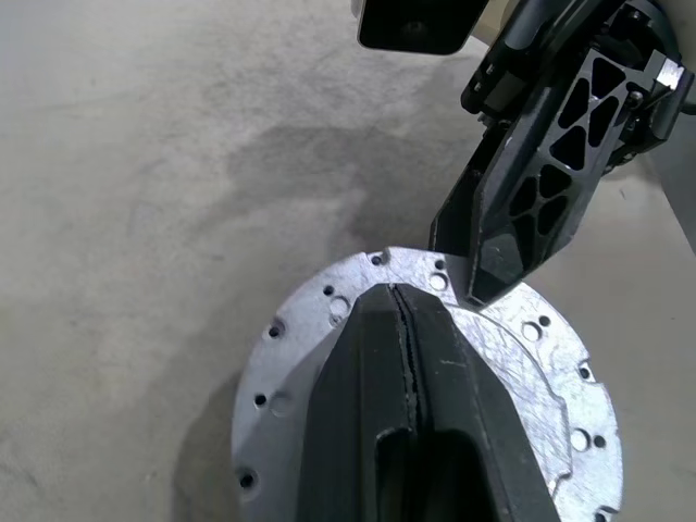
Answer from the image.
1. Find the silver-grey lid and give the pixel. Return JSON.
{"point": [317, 327]}
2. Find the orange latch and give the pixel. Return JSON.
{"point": null}
